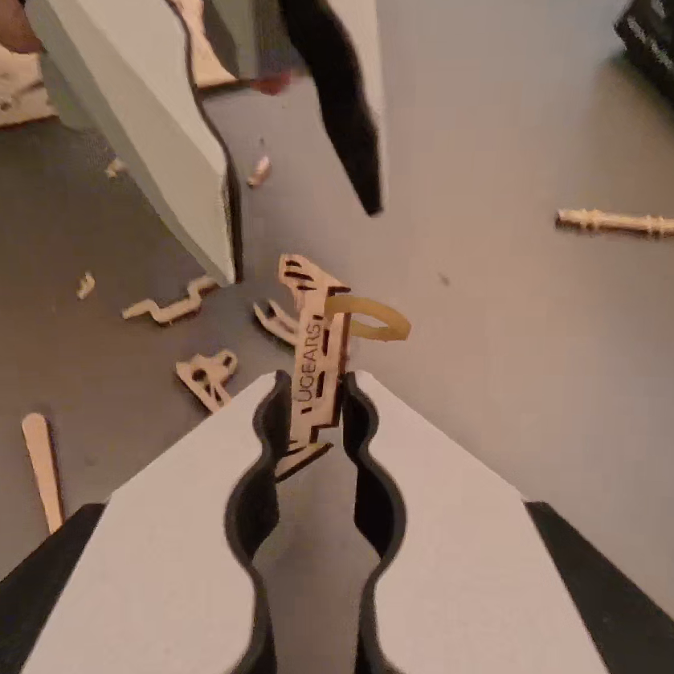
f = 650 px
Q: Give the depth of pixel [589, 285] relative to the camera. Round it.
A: about 0.22 m
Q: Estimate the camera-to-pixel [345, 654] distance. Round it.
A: about 0.16 m
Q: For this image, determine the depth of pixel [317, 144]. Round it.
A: about 0.25 m
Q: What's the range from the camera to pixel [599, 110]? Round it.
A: about 0.26 m
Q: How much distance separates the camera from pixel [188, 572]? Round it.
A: about 0.08 m
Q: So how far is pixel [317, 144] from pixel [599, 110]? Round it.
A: about 0.10 m
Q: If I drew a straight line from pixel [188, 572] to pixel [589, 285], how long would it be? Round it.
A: about 0.18 m
